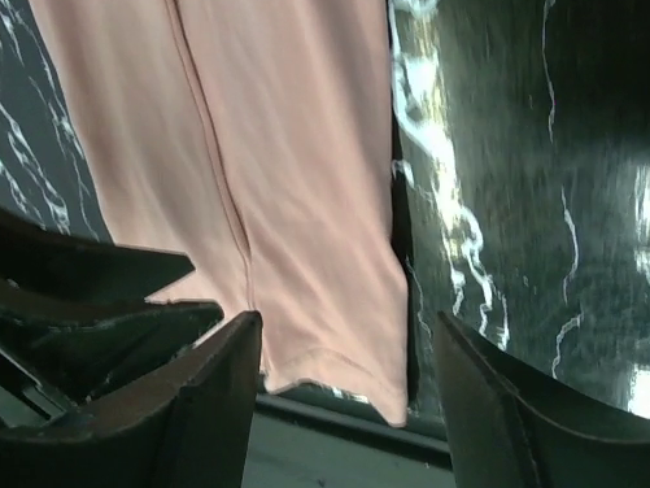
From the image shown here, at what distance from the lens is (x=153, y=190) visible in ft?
1.09

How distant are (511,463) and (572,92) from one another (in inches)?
6.05

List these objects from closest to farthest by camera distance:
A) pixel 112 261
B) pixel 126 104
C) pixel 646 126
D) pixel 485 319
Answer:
1. pixel 646 126
2. pixel 485 319
3. pixel 112 261
4. pixel 126 104

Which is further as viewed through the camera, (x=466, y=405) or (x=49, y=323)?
(x=49, y=323)

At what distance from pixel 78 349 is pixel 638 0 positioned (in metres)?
0.26

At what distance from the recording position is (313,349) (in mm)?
313

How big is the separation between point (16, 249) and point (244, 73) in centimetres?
13.9

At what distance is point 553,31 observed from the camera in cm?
17.8

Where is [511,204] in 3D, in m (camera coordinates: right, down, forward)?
(0.081, -0.017, 0.216)

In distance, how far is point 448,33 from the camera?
0.20 metres

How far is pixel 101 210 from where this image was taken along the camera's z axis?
0.36 m

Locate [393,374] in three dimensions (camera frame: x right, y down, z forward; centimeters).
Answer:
(4.0, 7.5, 28.8)

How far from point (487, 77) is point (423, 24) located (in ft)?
0.11

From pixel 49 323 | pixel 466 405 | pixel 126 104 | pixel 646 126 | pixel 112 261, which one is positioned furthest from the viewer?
pixel 126 104

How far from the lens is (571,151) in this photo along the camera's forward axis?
0.19 metres

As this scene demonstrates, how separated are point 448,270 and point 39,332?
183 millimetres

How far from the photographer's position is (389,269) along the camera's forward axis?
0.838 feet

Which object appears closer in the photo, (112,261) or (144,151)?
(112,261)

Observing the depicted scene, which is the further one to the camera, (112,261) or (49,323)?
(112,261)

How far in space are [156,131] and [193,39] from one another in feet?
0.23

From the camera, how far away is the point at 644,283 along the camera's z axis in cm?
20.1

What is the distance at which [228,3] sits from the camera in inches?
9.09

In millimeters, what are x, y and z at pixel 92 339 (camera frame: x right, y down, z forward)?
(-104, 43, 231)
